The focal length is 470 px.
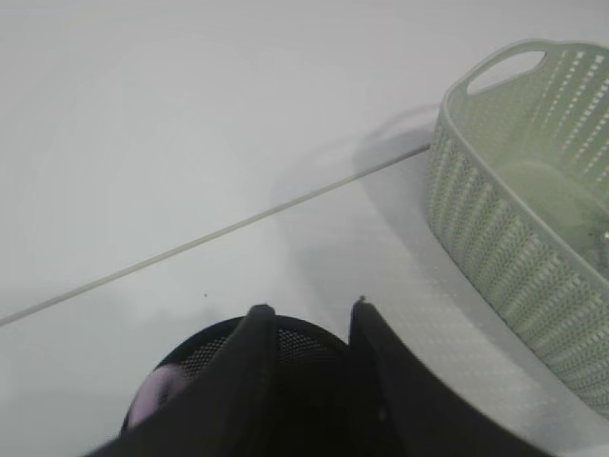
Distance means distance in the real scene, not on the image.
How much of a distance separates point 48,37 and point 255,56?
0.583 feet

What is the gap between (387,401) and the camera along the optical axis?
0.076 meters

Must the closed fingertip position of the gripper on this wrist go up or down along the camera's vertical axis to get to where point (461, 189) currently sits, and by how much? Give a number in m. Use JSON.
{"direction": "up", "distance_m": 0.044}

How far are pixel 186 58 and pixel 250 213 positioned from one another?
0.175 metres

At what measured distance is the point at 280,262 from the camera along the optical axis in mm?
290

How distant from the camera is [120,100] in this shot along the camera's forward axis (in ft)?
1.199

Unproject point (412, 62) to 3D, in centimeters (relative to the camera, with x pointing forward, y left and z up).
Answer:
(42.5, -9.7, 13.6)

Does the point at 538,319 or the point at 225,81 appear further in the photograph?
the point at 225,81

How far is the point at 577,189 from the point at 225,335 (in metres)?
0.294

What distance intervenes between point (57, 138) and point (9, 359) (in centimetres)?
16.1

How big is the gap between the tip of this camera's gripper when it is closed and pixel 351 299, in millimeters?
162

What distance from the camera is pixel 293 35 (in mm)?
435

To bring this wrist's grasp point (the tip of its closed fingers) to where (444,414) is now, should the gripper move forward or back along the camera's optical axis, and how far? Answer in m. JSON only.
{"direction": "back", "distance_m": 0.049}

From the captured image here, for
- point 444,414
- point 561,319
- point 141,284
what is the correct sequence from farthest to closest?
1. point 141,284
2. point 561,319
3. point 444,414

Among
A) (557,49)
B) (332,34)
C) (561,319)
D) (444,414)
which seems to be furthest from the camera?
(332,34)

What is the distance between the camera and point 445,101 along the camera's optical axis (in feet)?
0.831

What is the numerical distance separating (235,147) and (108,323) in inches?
5.92

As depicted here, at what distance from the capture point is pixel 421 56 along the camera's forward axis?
43.2 centimetres

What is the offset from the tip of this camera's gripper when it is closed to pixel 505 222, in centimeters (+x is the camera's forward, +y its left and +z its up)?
(10.6, -9.4, 2.8)

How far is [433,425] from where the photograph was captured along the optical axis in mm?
69

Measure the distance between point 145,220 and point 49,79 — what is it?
16.6 centimetres

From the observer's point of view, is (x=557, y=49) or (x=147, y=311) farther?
(x=557, y=49)

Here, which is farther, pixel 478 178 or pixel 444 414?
pixel 478 178

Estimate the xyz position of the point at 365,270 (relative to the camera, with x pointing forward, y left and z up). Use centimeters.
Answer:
(29.1, -3.8, -3.6)

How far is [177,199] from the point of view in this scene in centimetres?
31.3

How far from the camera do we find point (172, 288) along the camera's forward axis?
0.898 feet

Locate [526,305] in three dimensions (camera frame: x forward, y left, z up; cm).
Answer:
(24.0, -11.3, -4.7)
